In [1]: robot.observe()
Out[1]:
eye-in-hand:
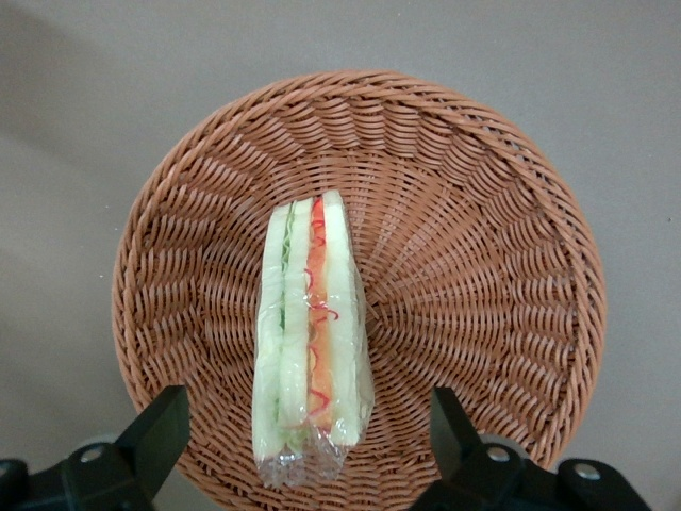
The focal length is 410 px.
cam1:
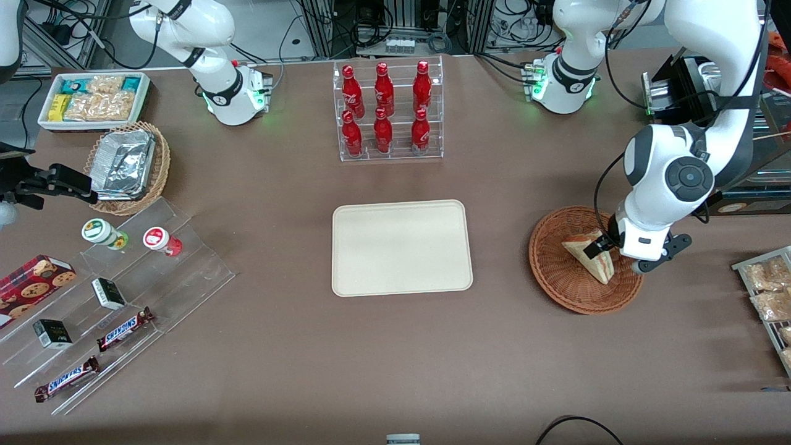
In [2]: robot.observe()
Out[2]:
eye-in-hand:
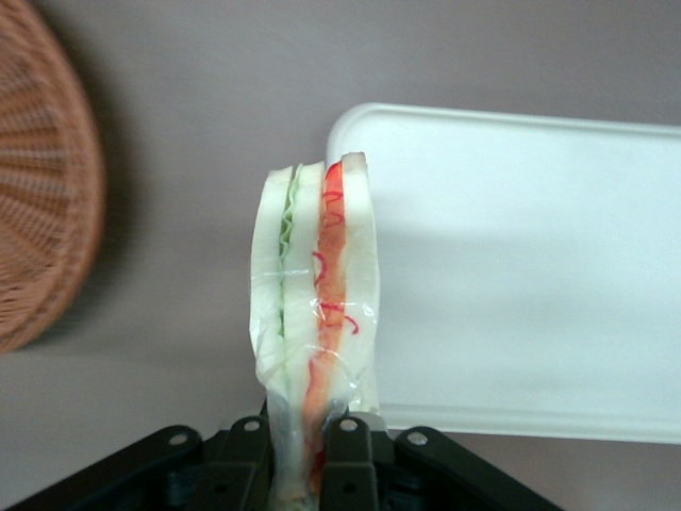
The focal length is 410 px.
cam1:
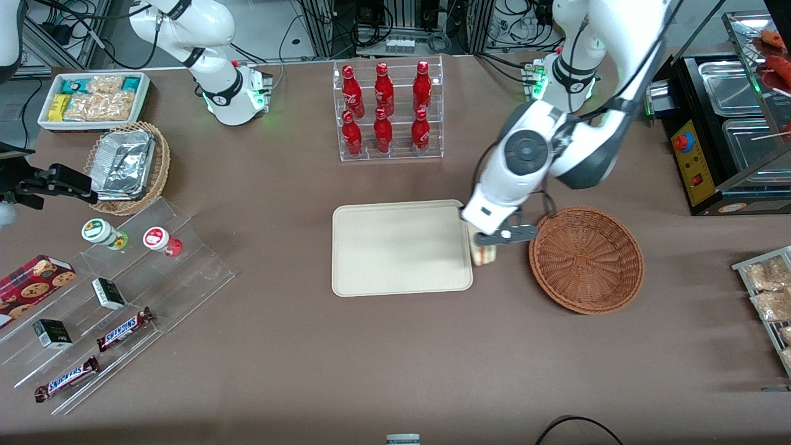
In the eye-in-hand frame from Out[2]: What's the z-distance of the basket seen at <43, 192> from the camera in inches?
11.9
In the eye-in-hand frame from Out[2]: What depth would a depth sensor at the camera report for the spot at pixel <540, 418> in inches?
14.6
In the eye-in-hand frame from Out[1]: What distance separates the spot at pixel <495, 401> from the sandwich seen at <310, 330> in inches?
6.0
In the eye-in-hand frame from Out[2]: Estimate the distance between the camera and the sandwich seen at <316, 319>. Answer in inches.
6.0
